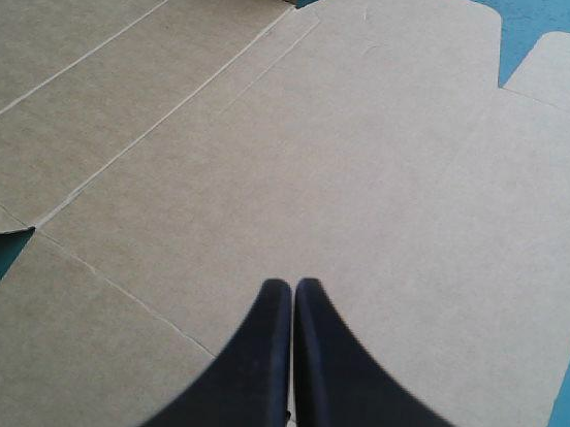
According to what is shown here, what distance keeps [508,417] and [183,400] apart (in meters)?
0.230

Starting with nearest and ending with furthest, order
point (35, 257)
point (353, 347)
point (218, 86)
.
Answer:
point (353, 347) → point (35, 257) → point (218, 86)

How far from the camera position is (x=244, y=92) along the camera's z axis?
0.384 meters

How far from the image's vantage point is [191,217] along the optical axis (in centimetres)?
31.9

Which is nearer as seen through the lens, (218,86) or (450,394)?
(450,394)

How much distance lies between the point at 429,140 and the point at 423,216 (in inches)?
2.55

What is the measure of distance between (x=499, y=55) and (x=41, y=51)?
37.0 centimetres

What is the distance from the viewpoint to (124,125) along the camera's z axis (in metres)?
0.363

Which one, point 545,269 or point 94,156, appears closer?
point 545,269

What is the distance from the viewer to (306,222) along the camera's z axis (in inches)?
12.46

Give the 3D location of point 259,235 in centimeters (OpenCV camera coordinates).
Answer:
(-1.5, 1.3, 31.1)

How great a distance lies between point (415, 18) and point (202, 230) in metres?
0.272

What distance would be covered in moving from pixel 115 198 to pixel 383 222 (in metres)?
0.170

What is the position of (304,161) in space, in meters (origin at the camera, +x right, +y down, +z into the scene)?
(0.013, -0.036, 0.345)

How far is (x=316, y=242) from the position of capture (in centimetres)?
30.8

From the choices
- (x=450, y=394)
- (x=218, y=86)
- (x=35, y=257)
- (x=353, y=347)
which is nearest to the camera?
(x=353, y=347)

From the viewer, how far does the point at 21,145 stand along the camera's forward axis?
0.351m

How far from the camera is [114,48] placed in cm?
41.2

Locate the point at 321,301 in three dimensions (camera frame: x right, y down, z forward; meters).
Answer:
(0.008, 0.018, 0.107)

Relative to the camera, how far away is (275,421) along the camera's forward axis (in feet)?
0.223

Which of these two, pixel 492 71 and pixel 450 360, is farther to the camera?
pixel 492 71

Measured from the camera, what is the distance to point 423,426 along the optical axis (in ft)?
0.219

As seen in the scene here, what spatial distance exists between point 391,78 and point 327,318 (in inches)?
12.86
